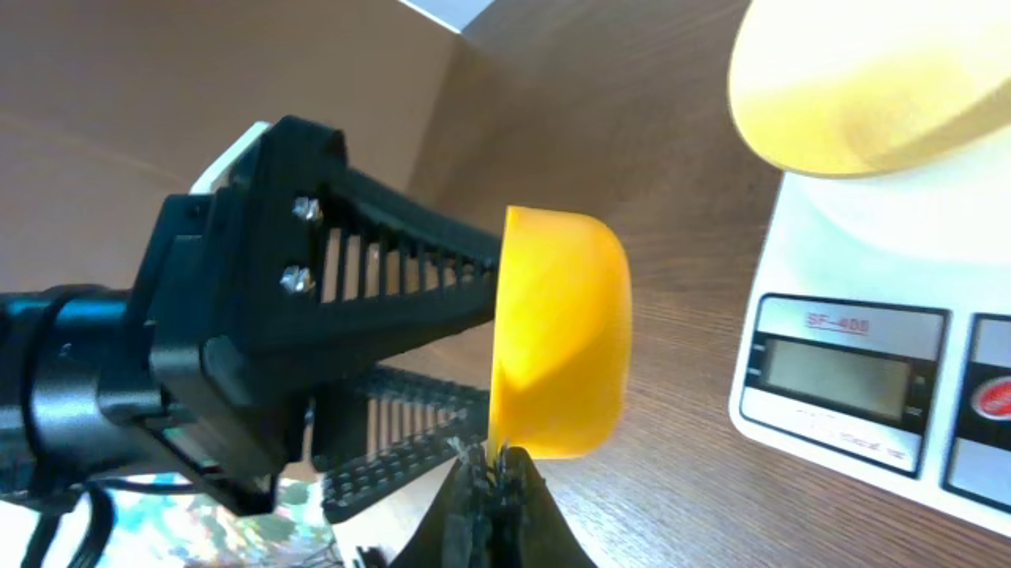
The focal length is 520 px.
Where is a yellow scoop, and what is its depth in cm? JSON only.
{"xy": [563, 305], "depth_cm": 10.9}
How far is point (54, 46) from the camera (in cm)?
67.2
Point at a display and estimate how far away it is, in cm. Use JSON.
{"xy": [844, 377], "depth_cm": 18.7}
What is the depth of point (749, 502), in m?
0.222
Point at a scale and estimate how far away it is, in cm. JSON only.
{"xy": [872, 392], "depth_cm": 17.8}
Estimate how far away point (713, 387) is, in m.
0.254
